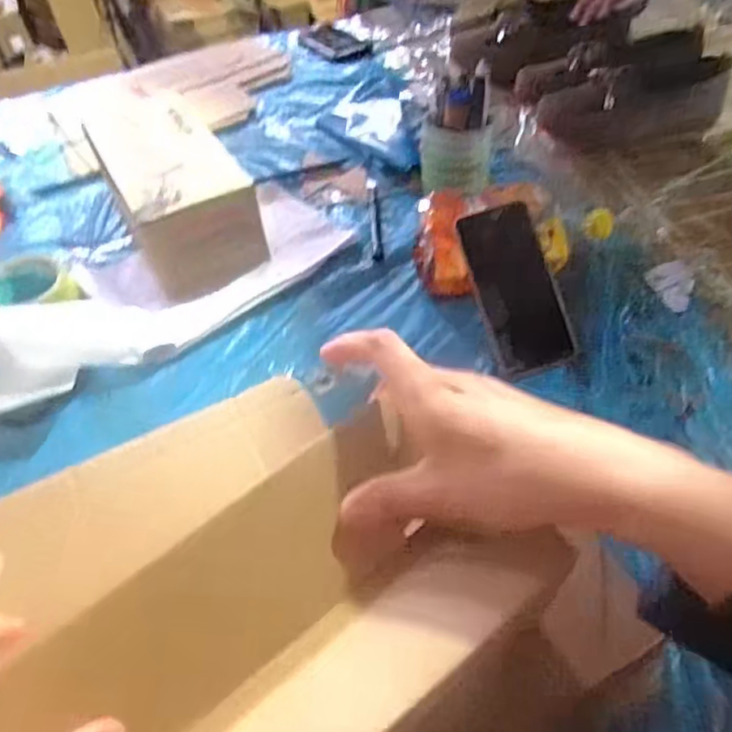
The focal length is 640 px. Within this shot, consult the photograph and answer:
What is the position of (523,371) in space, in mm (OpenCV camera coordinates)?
(148, 5, 605)

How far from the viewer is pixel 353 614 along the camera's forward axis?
307 mm

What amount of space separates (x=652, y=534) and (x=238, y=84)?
102.0cm

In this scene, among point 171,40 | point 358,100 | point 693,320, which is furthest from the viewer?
point 171,40

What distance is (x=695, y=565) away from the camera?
24.1 cm

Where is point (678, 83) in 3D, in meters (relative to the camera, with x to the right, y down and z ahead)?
(0.405, -0.366, 0.832)

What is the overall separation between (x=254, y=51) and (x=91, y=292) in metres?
0.754

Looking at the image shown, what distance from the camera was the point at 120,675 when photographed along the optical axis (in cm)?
29.3

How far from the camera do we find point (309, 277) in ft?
2.379

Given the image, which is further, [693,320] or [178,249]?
[178,249]

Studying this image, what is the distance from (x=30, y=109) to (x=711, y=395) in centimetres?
118.0

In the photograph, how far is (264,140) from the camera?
943 millimetres

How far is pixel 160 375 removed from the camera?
63.7 cm

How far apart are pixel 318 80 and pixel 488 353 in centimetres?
67.2

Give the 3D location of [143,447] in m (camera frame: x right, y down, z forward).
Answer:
(-0.181, 0.066, 0.523)

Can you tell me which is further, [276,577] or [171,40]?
[171,40]

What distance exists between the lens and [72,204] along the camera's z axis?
0.859 metres

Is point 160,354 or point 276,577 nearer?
point 276,577

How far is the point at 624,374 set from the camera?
1.922ft

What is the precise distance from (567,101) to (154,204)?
1.688 feet

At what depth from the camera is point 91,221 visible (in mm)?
825

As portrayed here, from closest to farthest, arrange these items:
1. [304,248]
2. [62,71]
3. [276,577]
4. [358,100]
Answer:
[276,577] < [304,248] < [358,100] < [62,71]

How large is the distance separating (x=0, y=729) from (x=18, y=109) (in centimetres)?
118.6
